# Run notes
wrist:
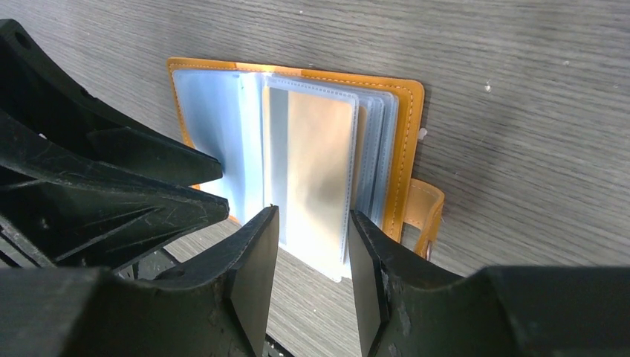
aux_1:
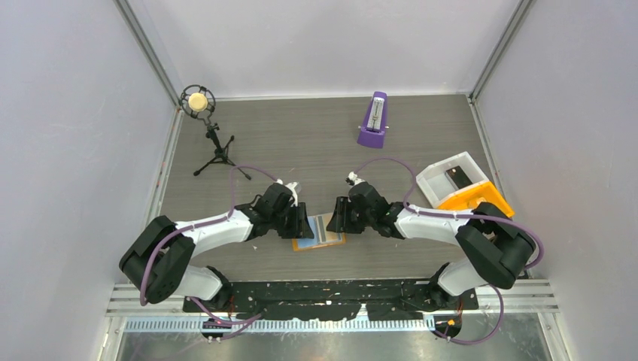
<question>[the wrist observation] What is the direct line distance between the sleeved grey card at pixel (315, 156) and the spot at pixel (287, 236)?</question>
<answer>5.4 centimetres.</answer>
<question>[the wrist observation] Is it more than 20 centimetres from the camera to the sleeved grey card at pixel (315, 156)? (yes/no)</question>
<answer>No.</answer>
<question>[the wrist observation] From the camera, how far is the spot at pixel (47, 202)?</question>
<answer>13.6 centimetres.</answer>
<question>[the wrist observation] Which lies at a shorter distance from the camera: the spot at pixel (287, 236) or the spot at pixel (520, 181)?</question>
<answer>The spot at pixel (520, 181).</answer>
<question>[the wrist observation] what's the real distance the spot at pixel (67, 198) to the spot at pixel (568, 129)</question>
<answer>19.5 centimetres.</answer>
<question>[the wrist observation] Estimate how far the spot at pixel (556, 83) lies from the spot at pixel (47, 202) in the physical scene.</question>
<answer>19.9 centimetres.</answer>
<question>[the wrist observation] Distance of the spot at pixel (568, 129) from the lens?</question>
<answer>10.4 centimetres.</answer>
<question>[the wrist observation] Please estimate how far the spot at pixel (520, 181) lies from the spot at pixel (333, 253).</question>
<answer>9.0 centimetres.</answer>
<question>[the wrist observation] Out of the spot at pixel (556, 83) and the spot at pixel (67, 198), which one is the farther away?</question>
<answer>The spot at pixel (67, 198).</answer>
